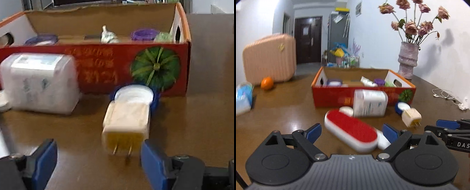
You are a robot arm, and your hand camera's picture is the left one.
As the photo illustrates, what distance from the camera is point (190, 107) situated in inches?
11.77

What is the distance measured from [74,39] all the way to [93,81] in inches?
9.40

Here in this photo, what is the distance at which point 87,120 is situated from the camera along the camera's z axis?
0.293 meters

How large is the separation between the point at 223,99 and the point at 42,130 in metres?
0.219

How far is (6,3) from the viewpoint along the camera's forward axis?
2929 millimetres

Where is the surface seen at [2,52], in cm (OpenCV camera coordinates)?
(-15.2, -5.5, 32.3)

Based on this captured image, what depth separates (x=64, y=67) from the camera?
274mm

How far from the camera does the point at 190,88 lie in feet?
1.102

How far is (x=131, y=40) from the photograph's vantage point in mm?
502

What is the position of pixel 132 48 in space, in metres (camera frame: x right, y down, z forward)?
(0.018, -0.053, 0.293)

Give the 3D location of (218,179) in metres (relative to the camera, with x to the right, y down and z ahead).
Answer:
(0.040, 0.033, 0.094)

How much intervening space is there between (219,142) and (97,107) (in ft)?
0.483

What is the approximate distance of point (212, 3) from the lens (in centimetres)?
149.4

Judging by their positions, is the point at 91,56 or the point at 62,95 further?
the point at 91,56

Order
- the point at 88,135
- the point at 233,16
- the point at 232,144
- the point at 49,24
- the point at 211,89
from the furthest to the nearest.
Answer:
the point at 233,16, the point at 49,24, the point at 211,89, the point at 88,135, the point at 232,144

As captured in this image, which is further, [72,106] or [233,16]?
[233,16]

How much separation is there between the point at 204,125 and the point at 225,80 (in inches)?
4.42

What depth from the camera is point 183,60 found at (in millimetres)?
293

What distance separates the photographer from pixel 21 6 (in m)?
3.425

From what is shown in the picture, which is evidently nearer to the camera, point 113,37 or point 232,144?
point 232,144

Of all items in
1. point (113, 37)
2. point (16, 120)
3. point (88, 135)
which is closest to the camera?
point (88, 135)

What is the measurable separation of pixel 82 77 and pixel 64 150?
0.107 meters

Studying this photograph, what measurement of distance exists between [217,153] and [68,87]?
6.78 inches
